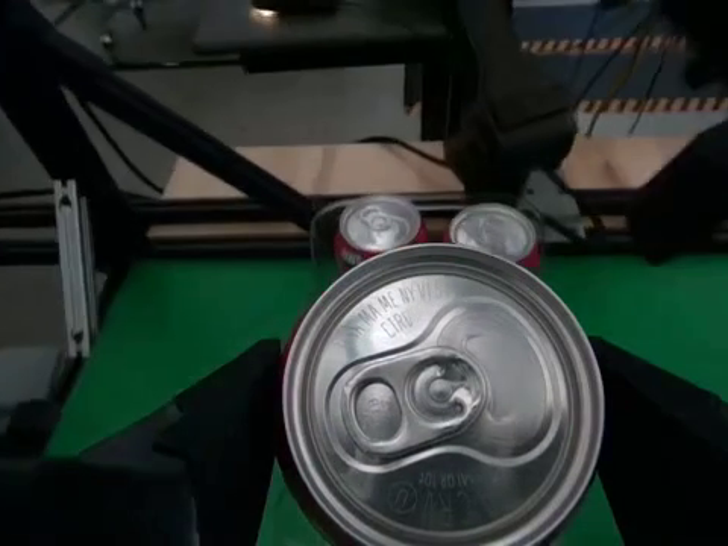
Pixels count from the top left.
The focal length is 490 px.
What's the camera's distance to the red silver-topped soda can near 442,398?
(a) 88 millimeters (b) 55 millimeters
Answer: (a) 88 millimeters
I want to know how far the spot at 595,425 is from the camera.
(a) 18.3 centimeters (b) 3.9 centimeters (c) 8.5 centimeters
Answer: (c) 8.5 centimeters
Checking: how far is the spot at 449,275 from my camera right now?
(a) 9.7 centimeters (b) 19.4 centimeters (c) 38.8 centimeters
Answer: (a) 9.7 centimeters
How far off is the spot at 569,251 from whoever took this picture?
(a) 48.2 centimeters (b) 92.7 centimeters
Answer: (a) 48.2 centimeters
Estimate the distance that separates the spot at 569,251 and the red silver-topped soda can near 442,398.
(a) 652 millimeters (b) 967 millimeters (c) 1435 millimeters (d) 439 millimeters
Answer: (d) 439 millimeters
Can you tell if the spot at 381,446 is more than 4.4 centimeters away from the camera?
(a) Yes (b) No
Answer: (a) Yes
